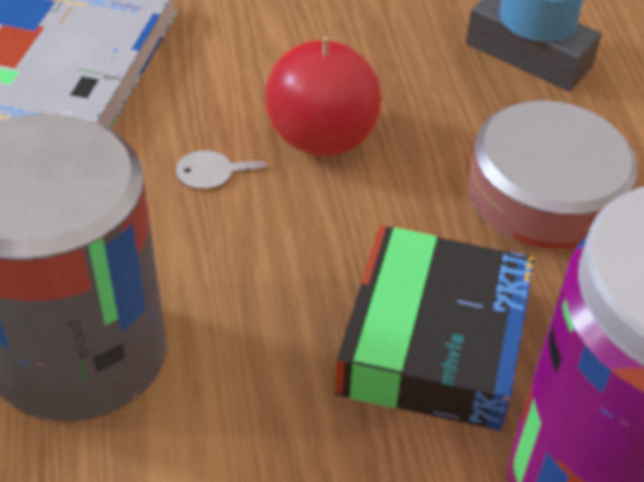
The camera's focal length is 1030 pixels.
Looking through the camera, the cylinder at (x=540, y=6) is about 0.58 m away.
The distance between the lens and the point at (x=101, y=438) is 0.44 m.
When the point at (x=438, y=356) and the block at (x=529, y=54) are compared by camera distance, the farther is the block at (x=529, y=54).
